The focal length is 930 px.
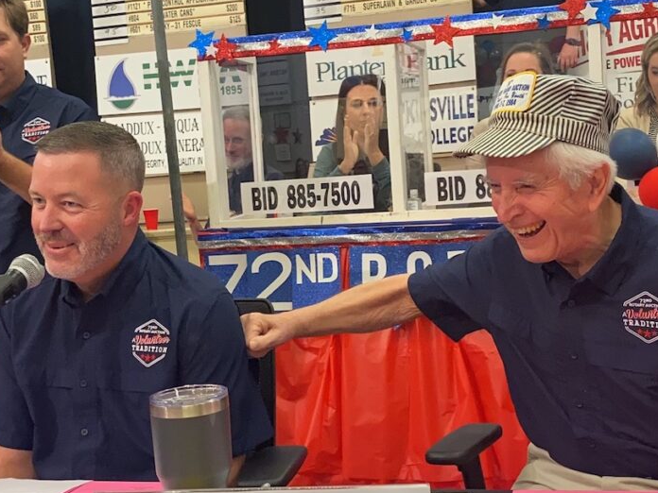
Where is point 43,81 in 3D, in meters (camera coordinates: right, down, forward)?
(-1.79, -1.04, 5.85)

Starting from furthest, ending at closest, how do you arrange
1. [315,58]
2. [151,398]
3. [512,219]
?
1. [315,58]
2. [512,219]
3. [151,398]

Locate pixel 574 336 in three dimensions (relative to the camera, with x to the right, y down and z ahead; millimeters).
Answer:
(473, 174, 1783)

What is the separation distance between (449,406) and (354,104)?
1338 mm

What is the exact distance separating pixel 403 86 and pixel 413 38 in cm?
20

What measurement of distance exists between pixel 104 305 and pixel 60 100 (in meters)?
1.27

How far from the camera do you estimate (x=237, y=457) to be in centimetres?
185

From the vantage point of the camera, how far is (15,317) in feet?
6.65

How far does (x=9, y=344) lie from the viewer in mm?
2021

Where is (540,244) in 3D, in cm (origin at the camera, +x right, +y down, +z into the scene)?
(40, 0, 177)

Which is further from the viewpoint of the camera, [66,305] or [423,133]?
[423,133]

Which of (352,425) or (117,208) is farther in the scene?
(352,425)

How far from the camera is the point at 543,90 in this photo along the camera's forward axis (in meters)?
1.73

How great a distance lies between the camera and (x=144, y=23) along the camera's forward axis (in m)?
5.67

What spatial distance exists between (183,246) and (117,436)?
1654 mm

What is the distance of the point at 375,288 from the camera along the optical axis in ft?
7.00

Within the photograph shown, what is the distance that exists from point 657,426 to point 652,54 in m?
2.09

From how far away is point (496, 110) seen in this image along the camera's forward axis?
1.81 m

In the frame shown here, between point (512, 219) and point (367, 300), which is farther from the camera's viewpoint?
point (367, 300)

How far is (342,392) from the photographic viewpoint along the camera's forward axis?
10.8 ft

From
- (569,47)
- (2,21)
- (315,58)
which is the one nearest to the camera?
(2,21)

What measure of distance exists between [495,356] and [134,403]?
1.55 metres

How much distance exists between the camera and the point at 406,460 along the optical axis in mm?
3277
